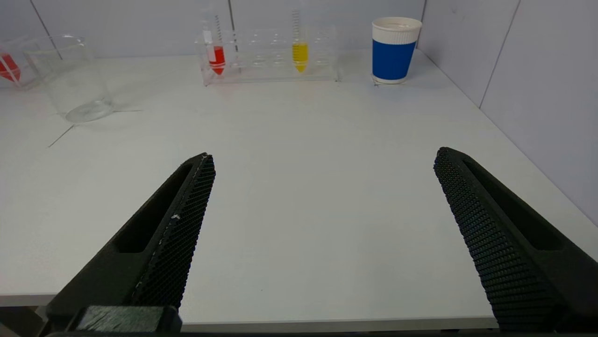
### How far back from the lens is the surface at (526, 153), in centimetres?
35.6 cm

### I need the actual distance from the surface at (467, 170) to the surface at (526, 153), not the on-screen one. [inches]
13.0 in

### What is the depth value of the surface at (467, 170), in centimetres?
10.1 cm

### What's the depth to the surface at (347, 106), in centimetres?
46.0 cm

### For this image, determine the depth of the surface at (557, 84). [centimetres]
30.7 cm

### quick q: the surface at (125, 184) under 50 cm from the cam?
Yes

